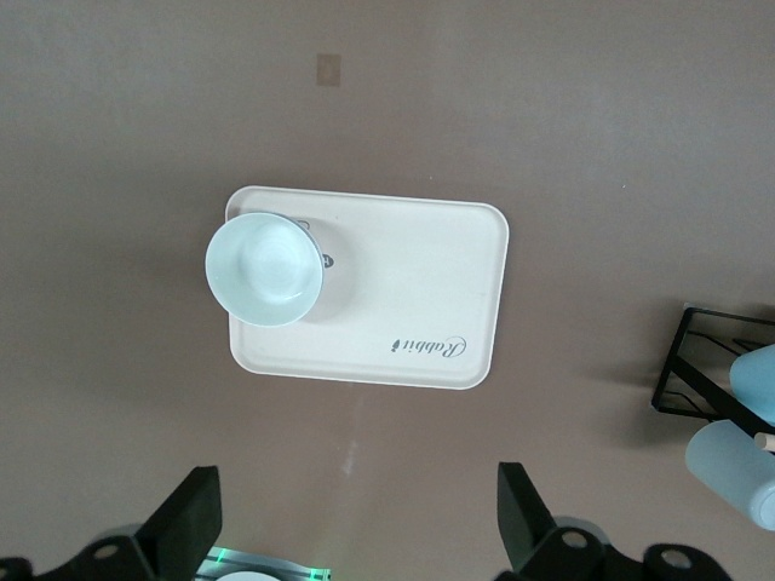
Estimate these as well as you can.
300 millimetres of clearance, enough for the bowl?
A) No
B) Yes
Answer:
B
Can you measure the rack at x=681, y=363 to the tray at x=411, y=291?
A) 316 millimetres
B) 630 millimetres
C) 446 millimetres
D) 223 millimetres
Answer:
A
